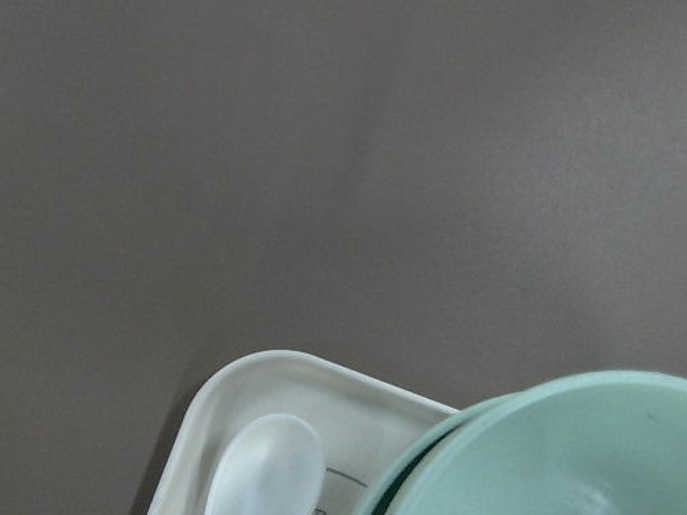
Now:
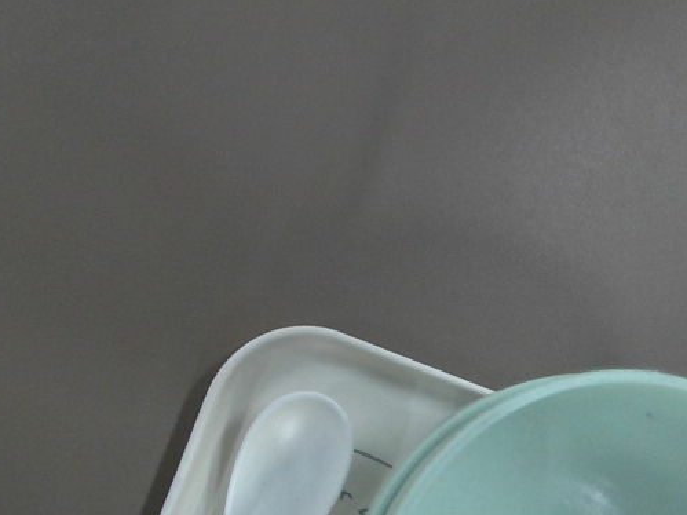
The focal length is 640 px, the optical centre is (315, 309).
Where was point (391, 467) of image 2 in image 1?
[366, 485]
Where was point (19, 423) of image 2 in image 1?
[2, 446]
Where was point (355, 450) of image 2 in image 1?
[329, 470]
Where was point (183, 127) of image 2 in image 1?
[164, 159]
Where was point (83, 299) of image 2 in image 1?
[65, 324]
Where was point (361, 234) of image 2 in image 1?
[335, 261]
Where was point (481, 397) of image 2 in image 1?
[450, 417]
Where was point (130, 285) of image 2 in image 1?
[111, 311]
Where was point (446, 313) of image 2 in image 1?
[417, 336]
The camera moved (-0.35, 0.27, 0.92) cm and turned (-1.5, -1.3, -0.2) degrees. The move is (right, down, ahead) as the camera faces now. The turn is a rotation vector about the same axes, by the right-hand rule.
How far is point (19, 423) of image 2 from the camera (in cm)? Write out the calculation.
Same point in image 1: (2, 446)
Lens distortion: small
With the camera's turn undone = (2, 446) rotated by (1.5, 1.3, 0.2) degrees = (21, 426)
Disparity in y = 426 - 423 = 3 px, too small to triangulate
Depth ≈ 21.8 cm
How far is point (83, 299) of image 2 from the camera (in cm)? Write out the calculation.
Same point in image 1: (65, 324)
Lens distortion: small
With the camera's turn undone = (65, 324) rotated by (1.5, 1.3, 0.2) degrees = (82, 306)
Disparity in y = 306 - 299 = 7 px, too small to triangulate
Depth ≈ 22.2 cm
